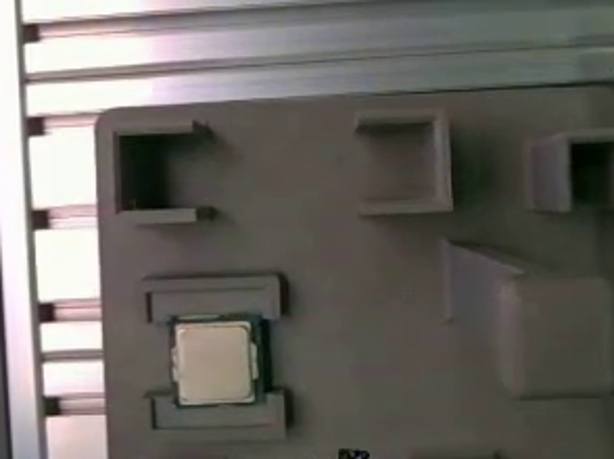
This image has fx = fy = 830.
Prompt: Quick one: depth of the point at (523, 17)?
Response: 34.2 centimetres

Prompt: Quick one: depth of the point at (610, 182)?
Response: 31.6 centimetres

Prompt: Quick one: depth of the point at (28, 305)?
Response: 35.2 centimetres

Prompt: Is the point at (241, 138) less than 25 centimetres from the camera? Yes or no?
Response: no

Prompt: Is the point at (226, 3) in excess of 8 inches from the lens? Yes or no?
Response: yes

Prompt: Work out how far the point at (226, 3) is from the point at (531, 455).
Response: 22.6 centimetres

